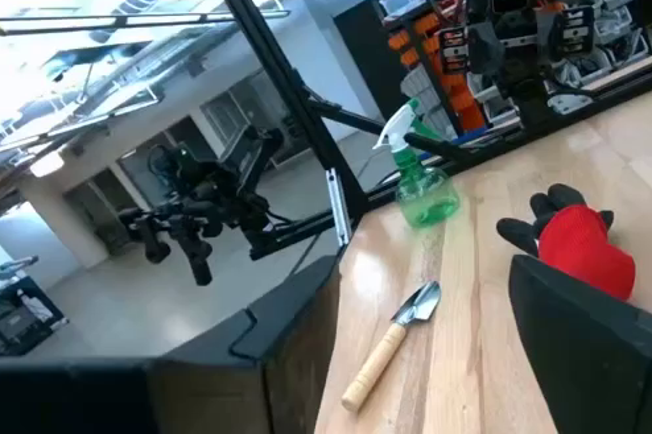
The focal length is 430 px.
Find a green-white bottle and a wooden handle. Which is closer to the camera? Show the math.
Green-white bottle: at (426, 195), depth ≈ 61.8 cm
Wooden handle: at (359, 388), depth ≈ 36.6 cm
Compare the depths: 36.6 < 61.8
Closer: wooden handle
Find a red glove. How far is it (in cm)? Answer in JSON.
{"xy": [577, 249], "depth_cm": 31.3}
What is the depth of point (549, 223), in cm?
35.4
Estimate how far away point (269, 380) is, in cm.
6.1
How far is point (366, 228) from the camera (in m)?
0.76
